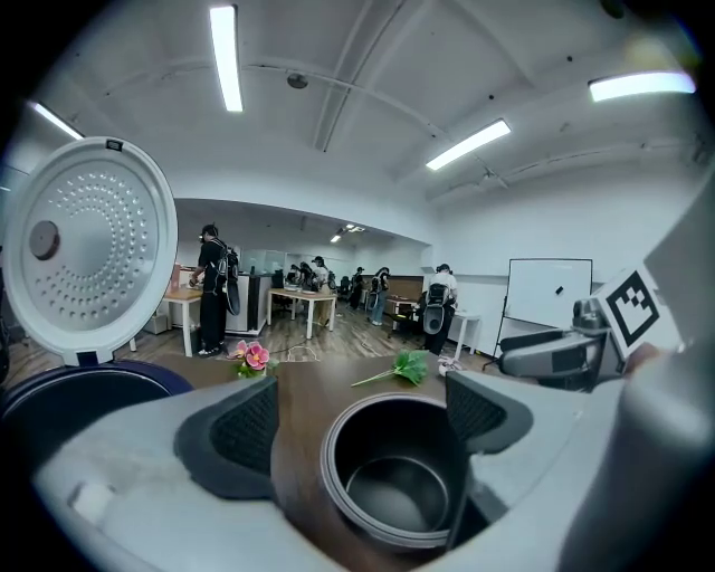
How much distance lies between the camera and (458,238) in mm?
3100

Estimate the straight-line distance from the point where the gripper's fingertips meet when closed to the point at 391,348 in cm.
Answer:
286.5

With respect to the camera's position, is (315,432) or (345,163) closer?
(315,432)

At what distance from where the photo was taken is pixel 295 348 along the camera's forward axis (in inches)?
89.89

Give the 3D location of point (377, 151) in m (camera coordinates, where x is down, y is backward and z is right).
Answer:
(-2.514, -2.489, 0.241)

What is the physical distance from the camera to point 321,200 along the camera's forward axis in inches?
102.68

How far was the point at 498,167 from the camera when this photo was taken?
1.85m

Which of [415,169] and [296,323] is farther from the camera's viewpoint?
[296,323]

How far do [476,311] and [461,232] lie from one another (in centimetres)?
157.3

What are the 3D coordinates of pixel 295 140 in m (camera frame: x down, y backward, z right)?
(-2.638, -2.219, -1.176)

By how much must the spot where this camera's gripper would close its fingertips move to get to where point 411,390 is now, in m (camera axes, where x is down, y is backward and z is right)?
(0.261, -0.375, 0.146)

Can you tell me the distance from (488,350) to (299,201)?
402.8cm

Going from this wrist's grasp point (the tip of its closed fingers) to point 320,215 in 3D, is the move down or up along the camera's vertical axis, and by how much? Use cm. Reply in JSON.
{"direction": "up", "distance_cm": 135.6}

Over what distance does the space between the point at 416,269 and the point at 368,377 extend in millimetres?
4030

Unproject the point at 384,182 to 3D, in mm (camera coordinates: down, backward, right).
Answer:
(-2192, -3010, 427)

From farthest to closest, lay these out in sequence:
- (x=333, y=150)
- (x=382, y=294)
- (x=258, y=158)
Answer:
(x=382, y=294) > (x=333, y=150) > (x=258, y=158)

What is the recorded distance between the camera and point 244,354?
0.34m

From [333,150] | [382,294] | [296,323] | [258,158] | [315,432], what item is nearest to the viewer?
[315,432]

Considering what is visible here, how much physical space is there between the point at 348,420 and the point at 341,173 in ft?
11.17

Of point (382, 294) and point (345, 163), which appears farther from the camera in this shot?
point (382, 294)

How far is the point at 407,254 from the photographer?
15.501ft

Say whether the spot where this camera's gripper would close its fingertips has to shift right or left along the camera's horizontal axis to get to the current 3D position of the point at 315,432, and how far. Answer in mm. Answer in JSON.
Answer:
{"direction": "left", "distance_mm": 110}

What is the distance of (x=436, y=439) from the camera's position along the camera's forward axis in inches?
8.86

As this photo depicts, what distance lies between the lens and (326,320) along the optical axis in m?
3.64

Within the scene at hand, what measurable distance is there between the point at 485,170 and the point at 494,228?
100.1cm

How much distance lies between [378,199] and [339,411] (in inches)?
133.20

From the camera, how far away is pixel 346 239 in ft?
17.36
